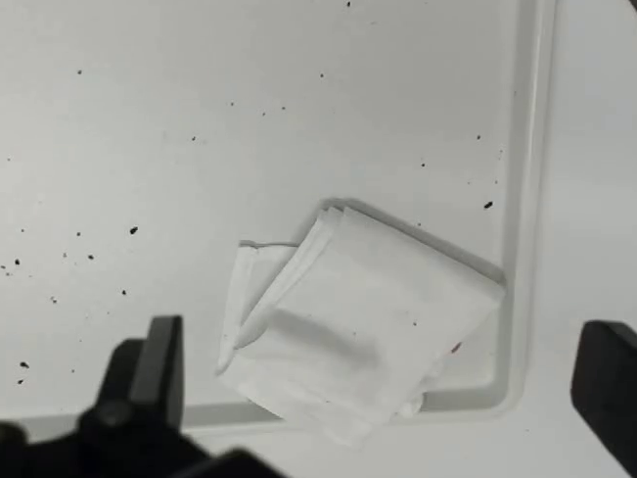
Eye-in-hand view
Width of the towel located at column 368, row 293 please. Maybe 19.2 cm.
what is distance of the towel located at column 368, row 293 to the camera Somewhere near 56.5 cm.
